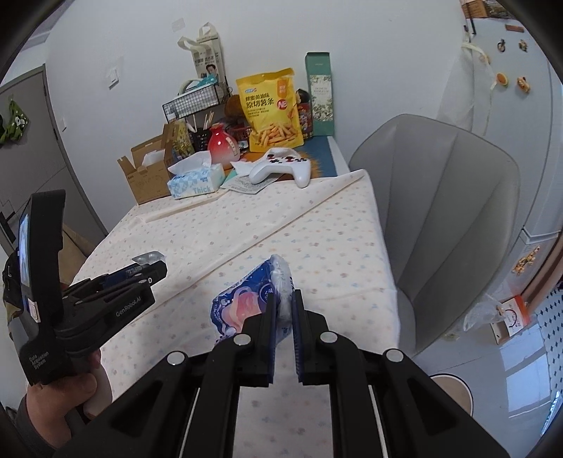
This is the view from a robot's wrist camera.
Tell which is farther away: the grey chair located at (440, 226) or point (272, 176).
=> point (272, 176)
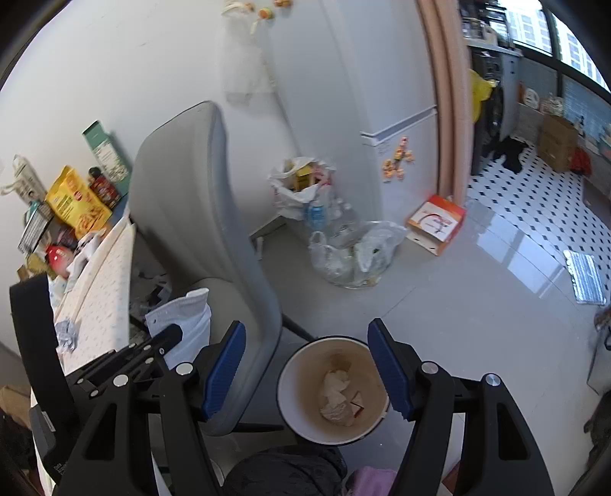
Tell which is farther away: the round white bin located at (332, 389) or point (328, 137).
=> point (328, 137)
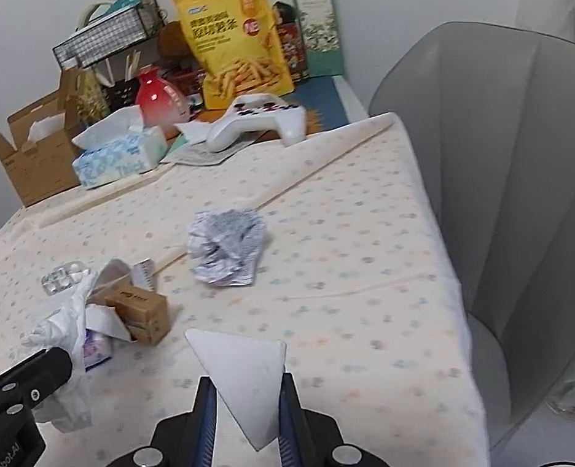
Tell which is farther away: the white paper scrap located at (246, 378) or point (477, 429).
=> point (477, 429)
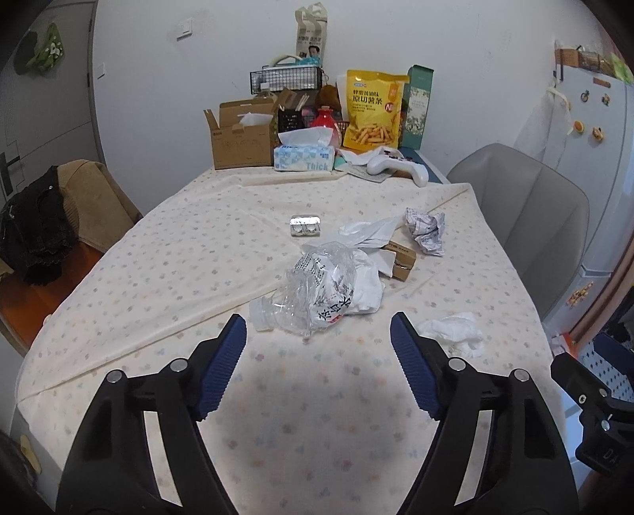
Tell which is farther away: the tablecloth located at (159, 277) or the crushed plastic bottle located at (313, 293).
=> tablecloth
